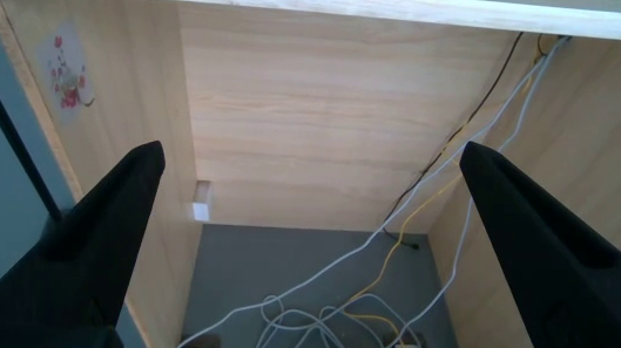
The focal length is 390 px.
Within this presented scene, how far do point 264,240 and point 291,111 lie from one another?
47.3cm

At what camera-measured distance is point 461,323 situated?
1110 millimetres

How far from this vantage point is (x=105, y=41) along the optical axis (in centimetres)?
43.4

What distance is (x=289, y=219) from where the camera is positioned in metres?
1.234

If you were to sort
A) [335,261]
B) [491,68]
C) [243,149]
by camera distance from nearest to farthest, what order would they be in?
[491,68]
[243,149]
[335,261]

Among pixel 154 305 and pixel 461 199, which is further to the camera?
pixel 461 199

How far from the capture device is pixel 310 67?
33.48 inches

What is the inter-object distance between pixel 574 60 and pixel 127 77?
78.9 centimetres

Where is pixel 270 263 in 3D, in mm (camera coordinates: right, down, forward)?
(-119, 270, 1188)

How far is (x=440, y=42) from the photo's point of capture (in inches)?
32.70

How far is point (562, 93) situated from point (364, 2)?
71.9cm

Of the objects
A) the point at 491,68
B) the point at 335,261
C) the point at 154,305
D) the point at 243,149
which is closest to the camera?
the point at 154,305

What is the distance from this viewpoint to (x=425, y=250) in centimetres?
128.3

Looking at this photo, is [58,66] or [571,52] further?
[571,52]

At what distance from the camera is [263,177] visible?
1.088m

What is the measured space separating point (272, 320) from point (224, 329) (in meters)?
0.131

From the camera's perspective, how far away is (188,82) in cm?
85.2

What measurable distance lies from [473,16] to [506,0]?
0.069 feet

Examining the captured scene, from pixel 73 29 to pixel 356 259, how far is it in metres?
1.022

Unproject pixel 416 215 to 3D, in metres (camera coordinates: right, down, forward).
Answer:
(0.323, 0.129, 1.240)

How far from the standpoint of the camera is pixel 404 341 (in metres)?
1.104

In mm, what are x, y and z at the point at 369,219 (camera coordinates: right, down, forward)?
(183, 146, 1257)
